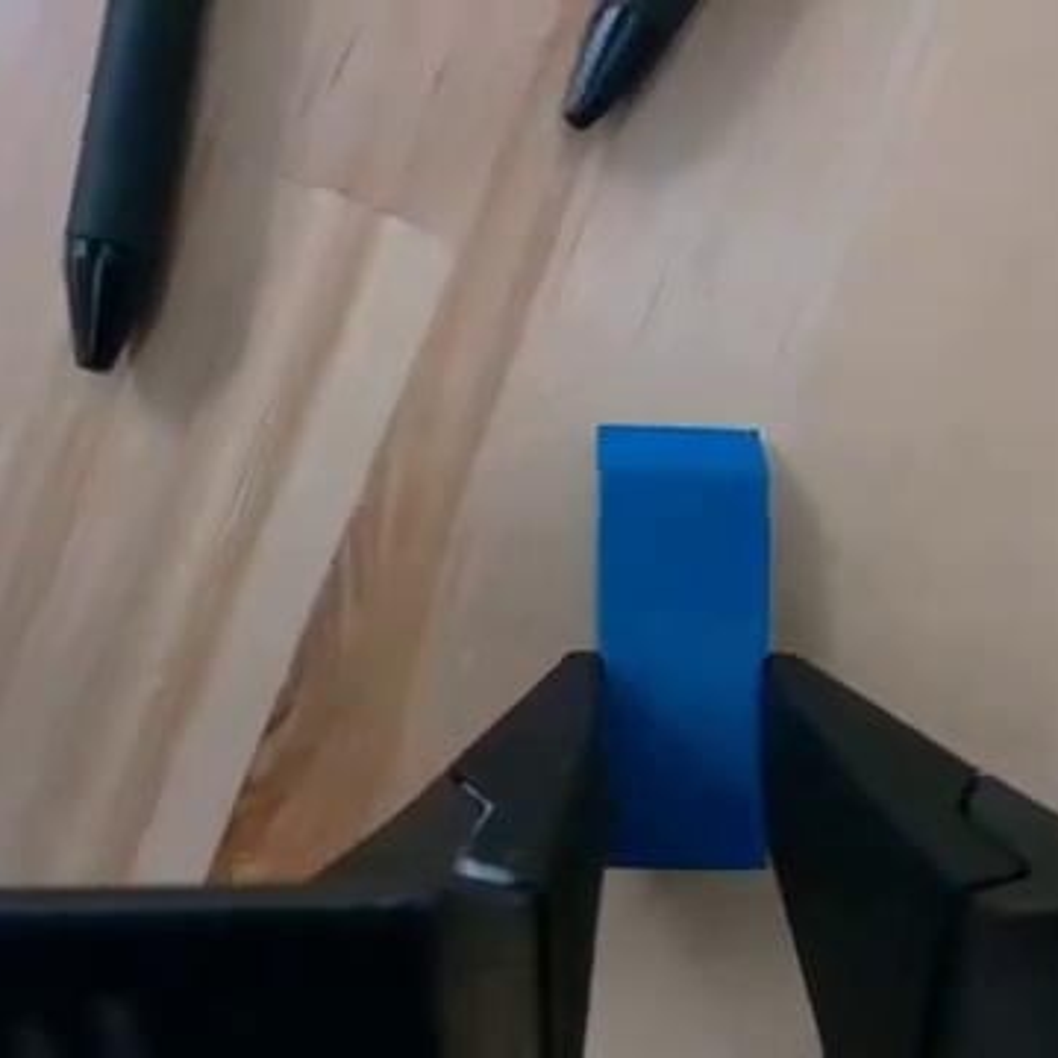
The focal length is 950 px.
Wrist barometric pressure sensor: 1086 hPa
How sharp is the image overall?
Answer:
The image is somewhat soft, with fine details slightly blurred.
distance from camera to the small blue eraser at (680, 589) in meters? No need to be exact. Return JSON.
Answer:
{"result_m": 0.10}
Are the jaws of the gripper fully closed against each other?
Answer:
No, the jaws are apart, with a blue block between them.
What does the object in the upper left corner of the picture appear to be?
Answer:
A black pen
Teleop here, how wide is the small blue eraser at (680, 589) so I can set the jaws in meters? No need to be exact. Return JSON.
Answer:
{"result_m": 0.02}
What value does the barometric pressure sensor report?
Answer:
1086 hPa
